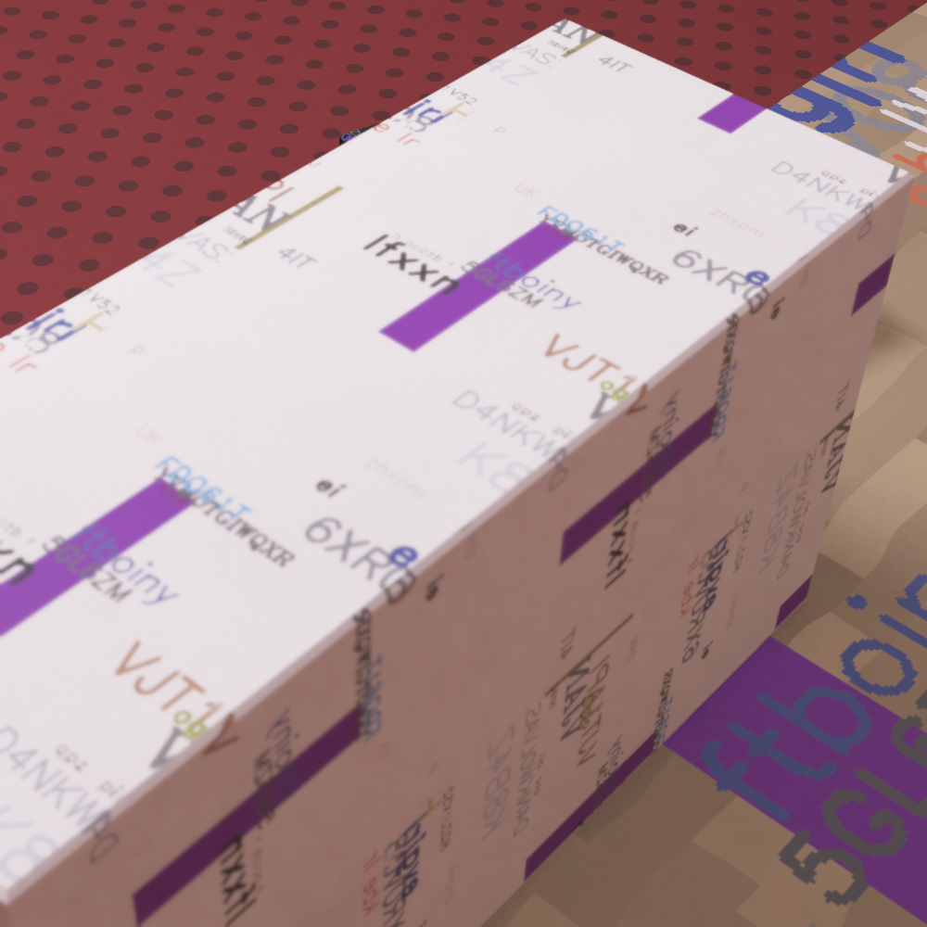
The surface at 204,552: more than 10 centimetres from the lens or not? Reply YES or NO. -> YES
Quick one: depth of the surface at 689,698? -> That's 28.8 centimetres.
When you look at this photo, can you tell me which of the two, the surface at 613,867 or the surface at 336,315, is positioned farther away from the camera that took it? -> The surface at 613,867 is the farther one.
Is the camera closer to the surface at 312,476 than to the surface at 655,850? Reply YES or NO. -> YES
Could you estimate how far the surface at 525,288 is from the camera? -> 22.8 centimetres or so.
